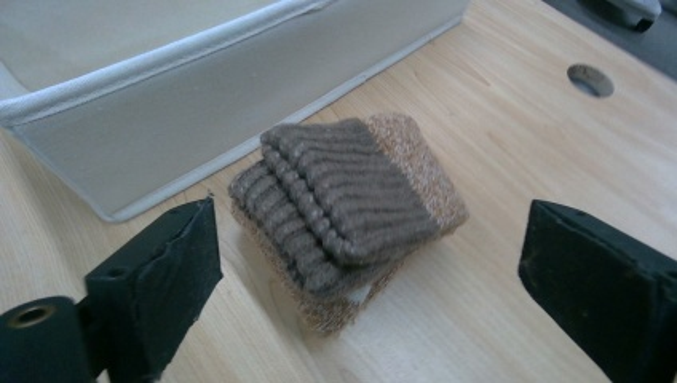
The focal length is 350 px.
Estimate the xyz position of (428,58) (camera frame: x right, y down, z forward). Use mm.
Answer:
(91, -133, 346)

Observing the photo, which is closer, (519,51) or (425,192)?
(425,192)

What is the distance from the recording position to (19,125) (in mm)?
146

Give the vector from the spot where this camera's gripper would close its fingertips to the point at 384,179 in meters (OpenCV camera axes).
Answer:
(0.016, -0.013, 0.077)

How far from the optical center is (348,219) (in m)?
0.149

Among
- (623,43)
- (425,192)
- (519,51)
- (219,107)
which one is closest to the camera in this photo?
(425,192)

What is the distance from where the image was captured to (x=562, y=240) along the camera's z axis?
0.255 feet

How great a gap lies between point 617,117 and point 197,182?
390 millimetres

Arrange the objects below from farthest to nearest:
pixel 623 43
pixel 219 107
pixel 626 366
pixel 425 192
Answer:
pixel 623 43 > pixel 219 107 > pixel 425 192 > pixel 626 366

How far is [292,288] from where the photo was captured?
169mm

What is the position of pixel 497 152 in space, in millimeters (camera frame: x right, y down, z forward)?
(136, -33, 295)

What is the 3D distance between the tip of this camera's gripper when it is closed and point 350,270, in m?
0.051

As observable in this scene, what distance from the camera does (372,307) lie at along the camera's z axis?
219 millimetres

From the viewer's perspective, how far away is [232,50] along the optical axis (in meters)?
0.189

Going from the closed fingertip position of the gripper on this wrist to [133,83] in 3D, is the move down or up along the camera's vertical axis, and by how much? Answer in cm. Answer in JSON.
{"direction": "up", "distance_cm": 5.8}

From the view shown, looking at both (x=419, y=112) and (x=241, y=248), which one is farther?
(x=419, y=112)

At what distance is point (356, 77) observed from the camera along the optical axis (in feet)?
1.002

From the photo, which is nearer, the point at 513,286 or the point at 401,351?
the point at 401,351

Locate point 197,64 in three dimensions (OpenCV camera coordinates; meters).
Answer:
(-0.074, -0.066, 0.181)

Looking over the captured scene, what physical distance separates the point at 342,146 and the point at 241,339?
0.125m

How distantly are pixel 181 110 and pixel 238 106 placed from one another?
0.040 metres

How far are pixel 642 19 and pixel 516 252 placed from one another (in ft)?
6.401

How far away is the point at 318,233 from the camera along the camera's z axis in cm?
15.3

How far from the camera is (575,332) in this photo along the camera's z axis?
7.5 cm

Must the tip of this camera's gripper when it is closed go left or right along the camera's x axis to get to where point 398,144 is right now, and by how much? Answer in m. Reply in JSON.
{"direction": "right", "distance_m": 0.027}
